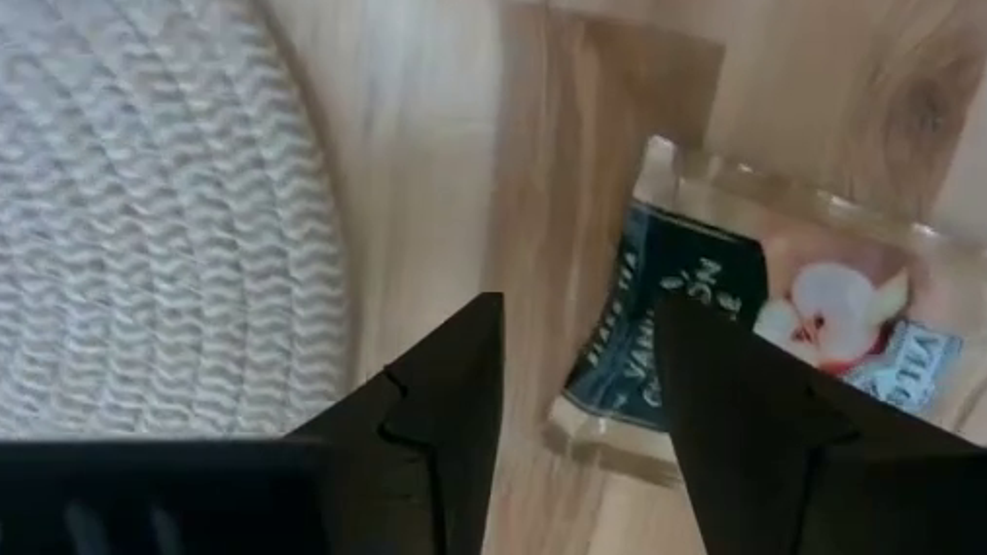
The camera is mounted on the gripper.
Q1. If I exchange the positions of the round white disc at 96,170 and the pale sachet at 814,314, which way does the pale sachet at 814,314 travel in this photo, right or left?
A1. left

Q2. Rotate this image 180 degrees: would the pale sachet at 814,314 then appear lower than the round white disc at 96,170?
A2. no

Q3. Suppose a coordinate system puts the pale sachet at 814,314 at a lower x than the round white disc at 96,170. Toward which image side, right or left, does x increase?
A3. left

